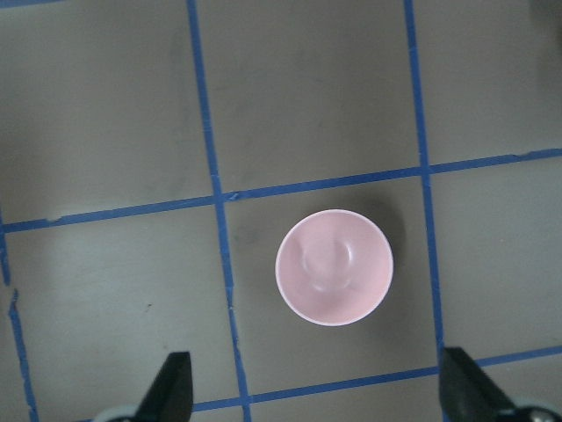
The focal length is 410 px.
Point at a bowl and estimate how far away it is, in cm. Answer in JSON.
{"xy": [335, 265], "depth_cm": 46.3}
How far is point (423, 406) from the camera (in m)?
0.487
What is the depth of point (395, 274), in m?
0.472
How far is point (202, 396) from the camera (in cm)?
47.3
